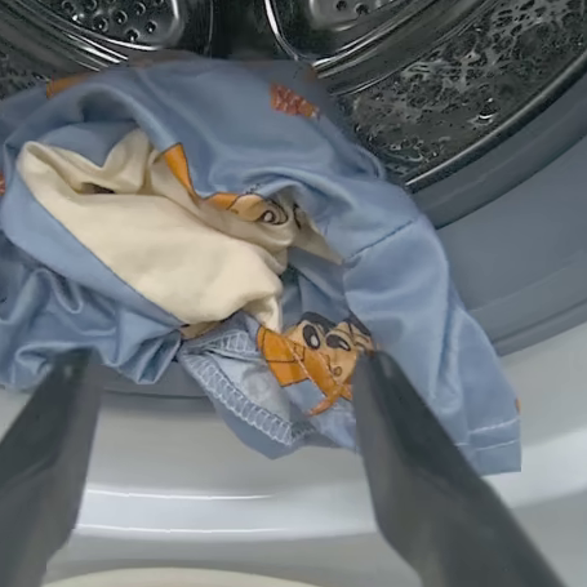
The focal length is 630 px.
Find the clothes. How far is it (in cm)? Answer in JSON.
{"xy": [201, 234], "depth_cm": 19.3}
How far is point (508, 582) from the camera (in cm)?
6.3
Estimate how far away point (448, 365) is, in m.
0.191
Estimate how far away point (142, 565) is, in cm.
30.2
